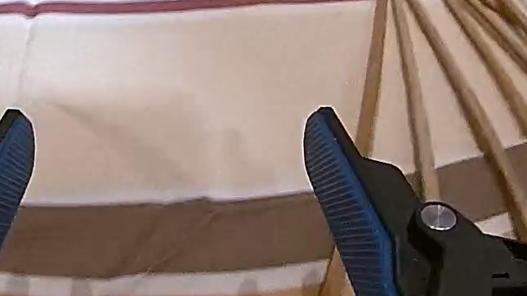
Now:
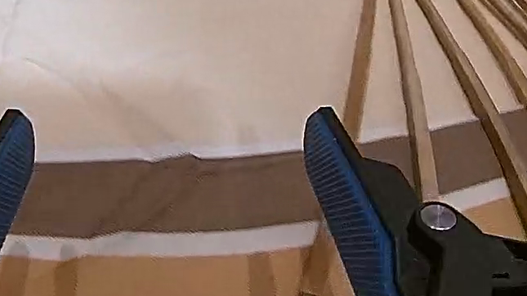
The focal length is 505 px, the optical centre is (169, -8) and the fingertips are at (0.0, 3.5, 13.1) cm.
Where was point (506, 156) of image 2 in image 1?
[509, 191]
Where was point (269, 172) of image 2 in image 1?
[282, 213]
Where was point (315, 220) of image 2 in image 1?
[325, 256]
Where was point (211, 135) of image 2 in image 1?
[223, 176]
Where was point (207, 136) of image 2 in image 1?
[219, 178]
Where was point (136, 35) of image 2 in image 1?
[148, 73]
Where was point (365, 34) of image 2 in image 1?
[374, 70]
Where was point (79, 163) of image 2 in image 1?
[94, 205]
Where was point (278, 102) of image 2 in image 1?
[288, 141]
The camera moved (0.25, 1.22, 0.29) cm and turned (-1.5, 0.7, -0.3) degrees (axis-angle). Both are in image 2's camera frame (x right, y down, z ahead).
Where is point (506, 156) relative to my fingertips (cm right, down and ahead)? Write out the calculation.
Same point in image 1: (509, 191)
Lens distortion: too large to triangulate
Estimated depth ≈ 15.8 cm
Right of the camera ≈ 13.2 cm
Down from the camera ≈ 6.4 cm
From the fingertips = (right, down, depth) - fingertips = (13.2, 6.4, 15.8) - (0.0, 3.5, 13.1) = (13.2, 2.9, 2.7) cm
Is that point where the fingertips would close? no
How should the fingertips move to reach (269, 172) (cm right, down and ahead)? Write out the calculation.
Same point in image 1: (282, 213)
Lens distortion: too large to triangulate
Estimated depth ≈ 16.6 cm
Right of the camera ≈ 3.5 cm
Down from the camera ≈ 6.3 cm
From the fingertips = (right, down, depth) - fingertips = (3.5, 6.3, 16.6) - (0.0, 3.5, 13.1) = (3.5, 2.8, 3.5) cm
Is that point where the fingertips would close? no
